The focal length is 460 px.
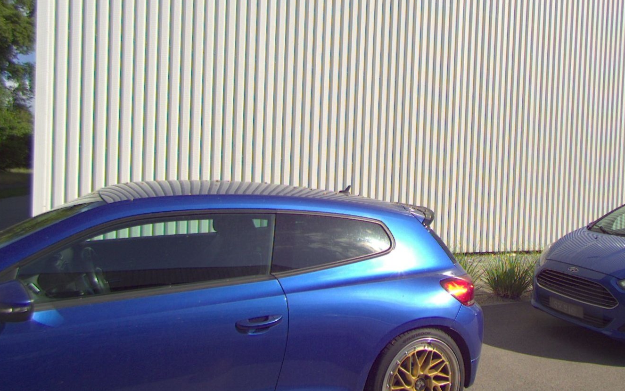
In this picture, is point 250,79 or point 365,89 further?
point 365,89

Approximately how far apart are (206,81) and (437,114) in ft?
13.0

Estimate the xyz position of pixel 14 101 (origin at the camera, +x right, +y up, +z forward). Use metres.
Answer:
(-33.73, 10.38, 56.55)

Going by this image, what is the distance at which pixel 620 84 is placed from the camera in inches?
377

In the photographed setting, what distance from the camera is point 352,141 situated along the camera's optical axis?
24.7 ft

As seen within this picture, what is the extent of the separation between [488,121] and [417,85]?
164 cm

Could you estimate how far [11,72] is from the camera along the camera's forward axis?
55567mm

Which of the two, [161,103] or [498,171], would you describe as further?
[498,171]

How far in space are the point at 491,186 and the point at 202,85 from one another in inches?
213

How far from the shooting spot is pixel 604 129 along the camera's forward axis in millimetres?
9461

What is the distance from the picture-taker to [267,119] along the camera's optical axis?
706 centimetres

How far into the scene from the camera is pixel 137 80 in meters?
6.47

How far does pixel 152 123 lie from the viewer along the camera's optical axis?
21.8ft

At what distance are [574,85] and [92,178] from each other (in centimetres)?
898

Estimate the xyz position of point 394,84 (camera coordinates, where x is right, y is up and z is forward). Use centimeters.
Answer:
(140, 181, 778)

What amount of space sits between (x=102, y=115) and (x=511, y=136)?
6.92 metres

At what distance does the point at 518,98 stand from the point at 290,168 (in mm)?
4765

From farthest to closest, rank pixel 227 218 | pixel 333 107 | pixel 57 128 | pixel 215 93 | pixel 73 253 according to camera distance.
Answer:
pixel 333 107, pixel 215 93, pixel 57 128, pixel 227 218, pixel 73 253

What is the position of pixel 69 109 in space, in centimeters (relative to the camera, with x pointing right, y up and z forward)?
(-304, 105, 619)

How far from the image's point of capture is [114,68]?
636 cm

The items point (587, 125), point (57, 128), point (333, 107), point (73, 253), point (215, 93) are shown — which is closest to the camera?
point (73, 253)

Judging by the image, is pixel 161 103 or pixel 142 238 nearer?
pixel 142 238

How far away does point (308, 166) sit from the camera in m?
7.35
